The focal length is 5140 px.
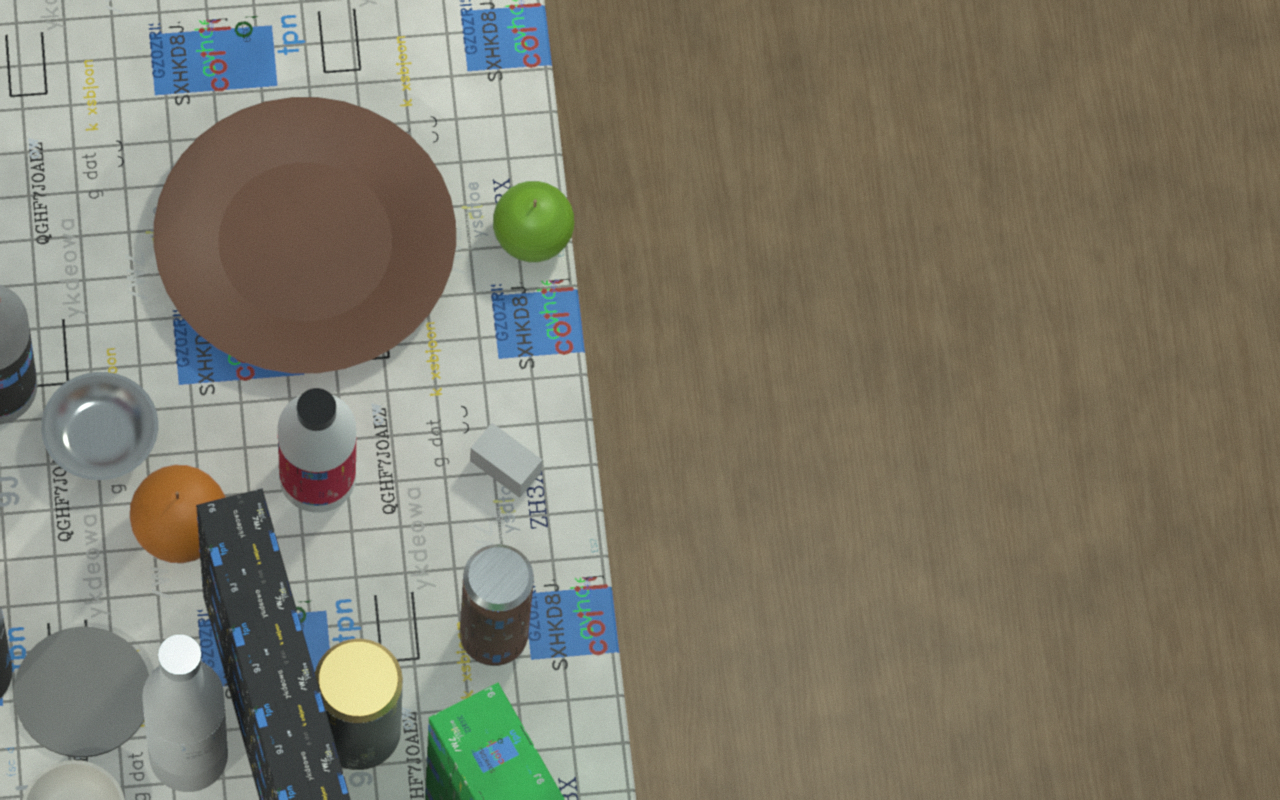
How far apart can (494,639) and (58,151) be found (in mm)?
557

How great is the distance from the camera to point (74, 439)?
3.999 metres

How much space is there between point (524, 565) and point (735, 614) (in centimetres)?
113.7

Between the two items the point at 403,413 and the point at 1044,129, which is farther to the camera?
the point at 1044,129

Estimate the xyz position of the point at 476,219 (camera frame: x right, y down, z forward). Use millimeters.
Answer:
(-130, -144, 4092)

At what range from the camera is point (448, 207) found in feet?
13.367

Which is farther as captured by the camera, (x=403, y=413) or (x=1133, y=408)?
(x=1133, y=408)

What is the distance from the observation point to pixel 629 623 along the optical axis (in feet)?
16.245

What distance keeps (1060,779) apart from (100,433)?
127.4 cm

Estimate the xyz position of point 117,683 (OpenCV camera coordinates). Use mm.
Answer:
(-399, 216, 3926)

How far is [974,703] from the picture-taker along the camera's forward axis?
4.940 metres

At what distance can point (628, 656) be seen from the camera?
493.9 cm

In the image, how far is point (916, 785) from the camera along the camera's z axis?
16.094ft

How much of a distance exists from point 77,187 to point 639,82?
1183 mm

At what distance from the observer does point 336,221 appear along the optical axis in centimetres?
408.0

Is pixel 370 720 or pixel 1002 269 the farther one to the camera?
pixel 1002 269

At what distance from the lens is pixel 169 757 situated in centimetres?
382.9

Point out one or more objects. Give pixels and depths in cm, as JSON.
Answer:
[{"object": "can", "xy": [496, 604], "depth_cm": 382.9}]
